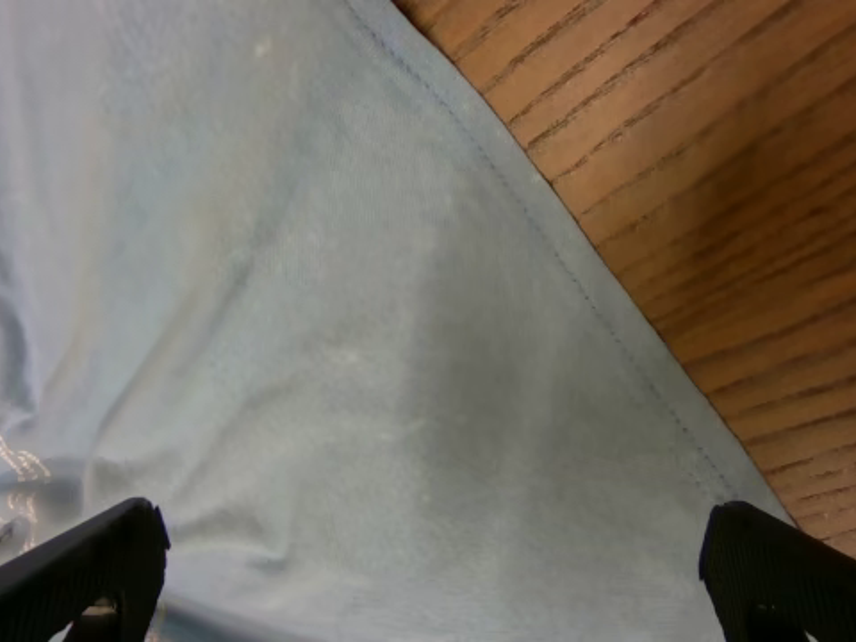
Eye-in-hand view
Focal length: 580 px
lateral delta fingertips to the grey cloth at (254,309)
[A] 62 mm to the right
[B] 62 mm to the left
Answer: B
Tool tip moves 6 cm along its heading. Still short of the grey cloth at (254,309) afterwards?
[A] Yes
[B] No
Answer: A
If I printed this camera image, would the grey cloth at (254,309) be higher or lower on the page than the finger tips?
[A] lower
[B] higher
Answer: B
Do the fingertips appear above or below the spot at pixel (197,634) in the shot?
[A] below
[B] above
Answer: B
